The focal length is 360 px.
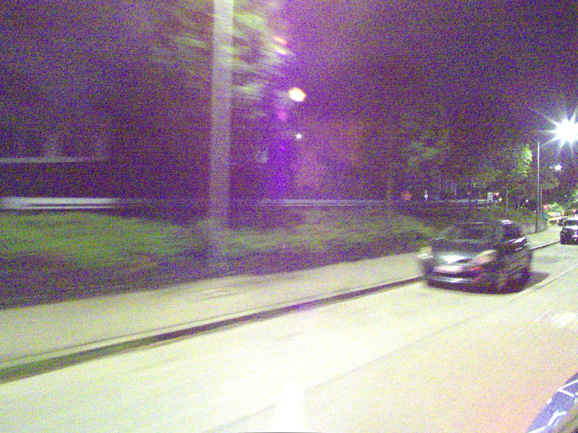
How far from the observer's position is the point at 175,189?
20214 millimetres

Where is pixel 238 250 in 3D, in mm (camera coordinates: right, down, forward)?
(-1323, 843, 9316)

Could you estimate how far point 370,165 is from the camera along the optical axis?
18.7 meters

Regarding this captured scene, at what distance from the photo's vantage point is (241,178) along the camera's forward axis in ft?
79.8

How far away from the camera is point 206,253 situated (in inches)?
351

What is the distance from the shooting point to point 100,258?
24.1ft

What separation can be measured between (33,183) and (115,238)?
11.4 metres

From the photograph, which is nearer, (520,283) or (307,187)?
(520,283)

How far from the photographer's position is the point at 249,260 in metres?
9.07

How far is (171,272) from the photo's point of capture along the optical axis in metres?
7.53

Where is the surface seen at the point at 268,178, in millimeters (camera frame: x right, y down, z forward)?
(-1435, -2564, 25342)

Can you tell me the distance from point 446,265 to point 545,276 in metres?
3.57

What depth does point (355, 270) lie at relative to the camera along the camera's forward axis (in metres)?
9.09

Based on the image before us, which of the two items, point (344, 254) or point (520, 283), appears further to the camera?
point (344, 254)

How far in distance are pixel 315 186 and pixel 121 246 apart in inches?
797

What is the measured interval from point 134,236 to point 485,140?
71.3 feet

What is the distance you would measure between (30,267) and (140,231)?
8.39ft

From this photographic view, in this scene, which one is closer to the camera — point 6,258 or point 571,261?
point 6,258

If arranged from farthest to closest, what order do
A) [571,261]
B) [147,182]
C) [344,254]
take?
[147,182] > [571,261] > [344,254]

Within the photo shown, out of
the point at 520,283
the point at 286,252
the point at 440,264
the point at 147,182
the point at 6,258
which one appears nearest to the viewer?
the point at 6,258

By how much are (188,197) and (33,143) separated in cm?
1855

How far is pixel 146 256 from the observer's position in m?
8.11

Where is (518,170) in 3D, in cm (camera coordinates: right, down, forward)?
(2332, -457, 3697)
